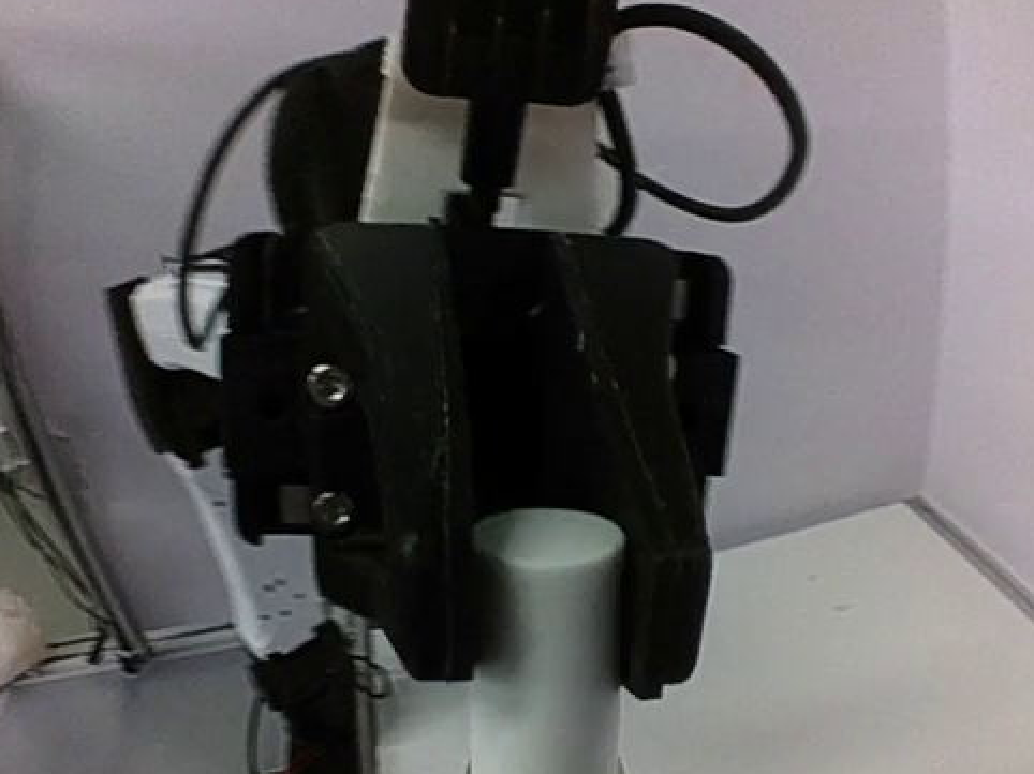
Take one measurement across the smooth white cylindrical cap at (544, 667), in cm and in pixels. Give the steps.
Physical size: about 1.4 cm
Edge pixels: (477, 666), (617, 670)
Size in the image = sqrt((617 - 477)^2 + (670 - 666)^2) = 140 px
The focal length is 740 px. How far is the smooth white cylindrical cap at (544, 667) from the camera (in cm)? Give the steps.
Depth = focal length * physical size / size in the image = 740 * 1.4 / 140 = 7.4 cm
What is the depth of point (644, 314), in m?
0.100
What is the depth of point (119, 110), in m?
0.567
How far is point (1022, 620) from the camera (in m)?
0.691
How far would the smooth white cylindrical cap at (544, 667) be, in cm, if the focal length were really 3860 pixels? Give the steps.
Depth = focal length * physical size / size in the image = 3860 * 1.4 / 140 = 38.6 cm
